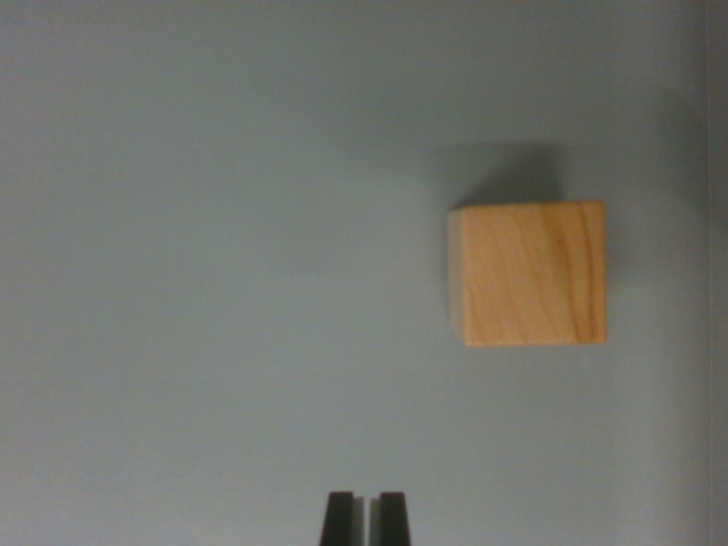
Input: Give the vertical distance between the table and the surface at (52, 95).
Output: 0.0 cm
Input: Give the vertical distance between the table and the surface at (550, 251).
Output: 4.2 cm
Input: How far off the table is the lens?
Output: 25.8 cm
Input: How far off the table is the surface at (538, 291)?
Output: 4.2 cm
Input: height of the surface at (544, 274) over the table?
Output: 4.2 cm
